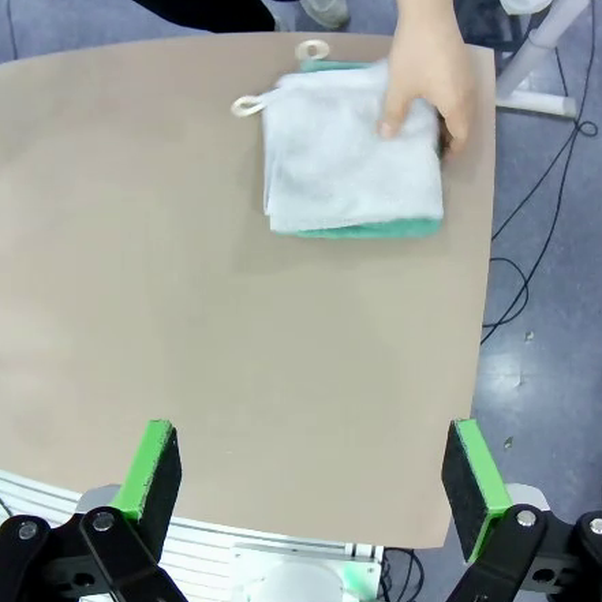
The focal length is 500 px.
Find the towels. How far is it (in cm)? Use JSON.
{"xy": [335, 172], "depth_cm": 46.1}
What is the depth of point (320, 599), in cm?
64.9
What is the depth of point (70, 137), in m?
0.56
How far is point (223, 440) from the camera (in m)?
0.57
